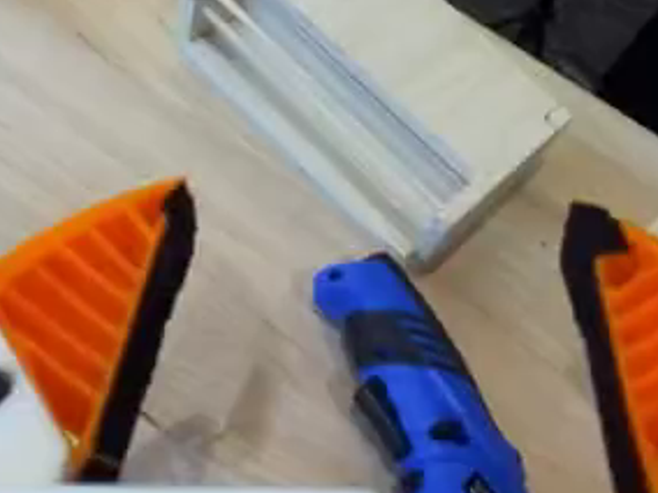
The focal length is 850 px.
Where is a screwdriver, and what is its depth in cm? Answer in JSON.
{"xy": [425, 413], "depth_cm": 35.1}
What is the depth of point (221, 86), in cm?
45.5
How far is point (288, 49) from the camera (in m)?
0.45
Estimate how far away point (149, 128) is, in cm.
43.2
